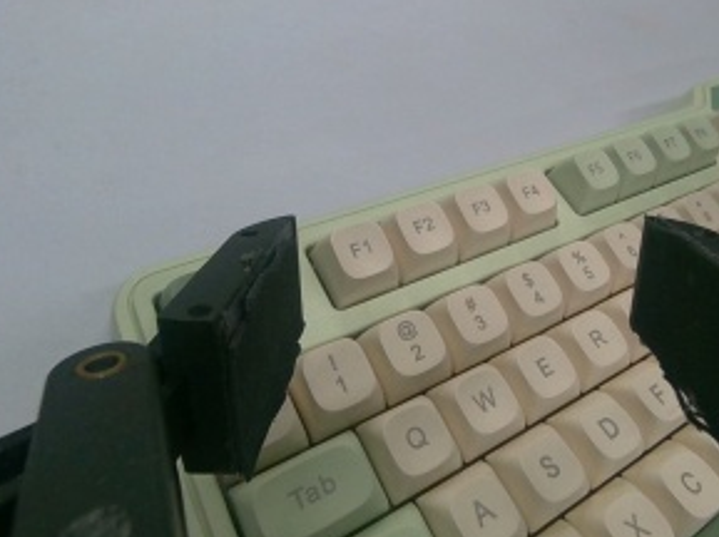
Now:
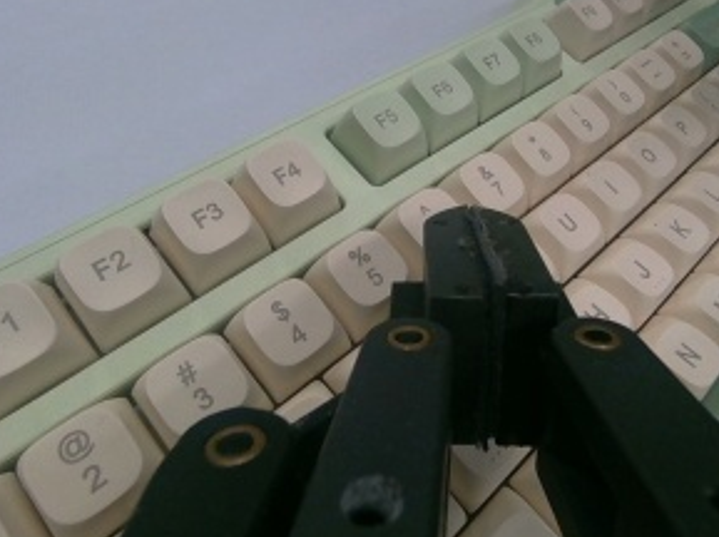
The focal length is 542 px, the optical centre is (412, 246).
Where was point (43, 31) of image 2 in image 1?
[316, 67]
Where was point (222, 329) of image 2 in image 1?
[484, 283]
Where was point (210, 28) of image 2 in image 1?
[431, 84]
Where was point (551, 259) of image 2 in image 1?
hidden
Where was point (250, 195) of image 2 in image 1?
[507, 200]
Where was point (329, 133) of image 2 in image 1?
[547, 172]
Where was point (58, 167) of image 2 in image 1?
[327, 164]
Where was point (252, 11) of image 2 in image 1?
[462, 77]
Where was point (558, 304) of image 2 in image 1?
on the gripper
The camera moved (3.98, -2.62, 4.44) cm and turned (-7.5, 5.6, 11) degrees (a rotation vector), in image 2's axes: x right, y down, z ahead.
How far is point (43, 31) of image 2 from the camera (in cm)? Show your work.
Match in image 1: (316, 67)
Lens distortion: small
With the camera's turn undone = (316, 67) rotated by (7.5, -5.6, -11) degrees = (211, 8)
Parallax in x = 211 - 43 = 168 px
Pixels from centre = 211 - 412 = -201 px
Depth = (focal length * move right - pixels from centre * move ahead) / parallax = (542 * 3.98 - (-201) * 4.44) / 168 = (2157.16 - (-892.44)) / 168 = 3049.6 / 168 = 18.2 cm
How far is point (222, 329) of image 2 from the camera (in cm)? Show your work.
Match in image 1: (484, 283)
Lens distortion: small
With the camera's turn undone = (484, 283) rotated by (7.5, -5.6, -11) degrees = (430, 203)
Parallax in x = 430 - 222 = 208 px
Pixels from centre = 430 - 412 = 18 px
Depth = (focal length * move right - pixels from centre * move ahead) / parallax = (542 * 3.98 - 18 * 4.44) / 208 = (2157.16 - 79.92) / 208 = 2077.24 / 208 = 10.0 cm
